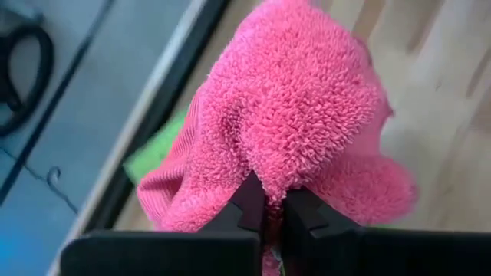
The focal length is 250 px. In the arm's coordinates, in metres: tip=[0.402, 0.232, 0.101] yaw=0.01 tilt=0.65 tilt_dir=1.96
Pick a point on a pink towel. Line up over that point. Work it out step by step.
Pink towel: at (290, 110)
Going straight down, the gripper lands at: (293, 192)
Offset right in the image ≈ 0.012 m
Offset up in the image ≈ 0.023 m
Image right, in the arm's axes = (cos(yaw), sin(yaw)) = (cos(0.01), sin(0.01)) = (1.000, 0.010)
Image up, in the arm's axes = (-sin(yaw), cos(yaw)) = (-0.010, 1.000)
Move = offset right × image right + offset up × image up = 0.012 × (1.000, 0.010) + 0.023 × (-0.010, 1.000) = (0.012, 0.023) m
New position = tip + move = (0.402, 0.232) + (0.012, 0.023) = (0.414, 0.255) m
Distance to move = √(0.012² + 0.023²) = 0.026 m
Lined up to begin with (within 0.02 m)? 0.026 ≥ 0.02, so no
